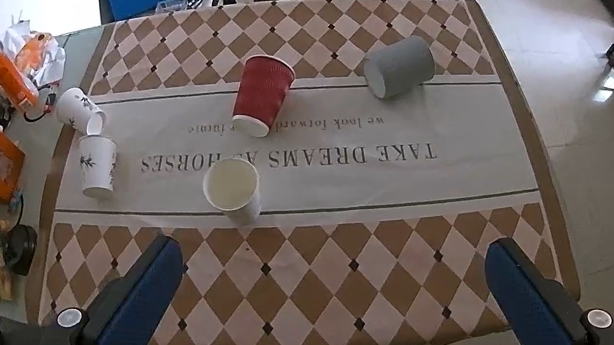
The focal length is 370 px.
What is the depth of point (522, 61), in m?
1.69
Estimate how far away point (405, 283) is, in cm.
46.3
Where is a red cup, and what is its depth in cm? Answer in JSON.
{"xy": [268, 79], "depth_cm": 55.6}
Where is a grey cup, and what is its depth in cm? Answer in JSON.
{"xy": [402, 65], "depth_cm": 57.4}
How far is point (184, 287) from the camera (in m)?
0.45
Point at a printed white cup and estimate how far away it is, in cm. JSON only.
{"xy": [97, 151], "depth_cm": 49.1}
